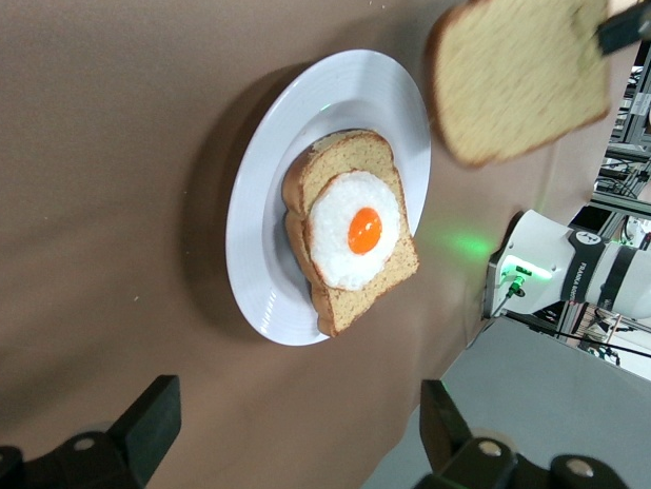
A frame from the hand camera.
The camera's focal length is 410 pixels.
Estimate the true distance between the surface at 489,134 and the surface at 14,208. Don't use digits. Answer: thirty centimetres
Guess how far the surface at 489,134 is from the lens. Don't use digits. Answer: thirty-one centimetres
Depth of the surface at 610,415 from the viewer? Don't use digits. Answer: one hundred twenty-nine centimetres
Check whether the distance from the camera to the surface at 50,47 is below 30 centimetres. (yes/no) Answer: yes
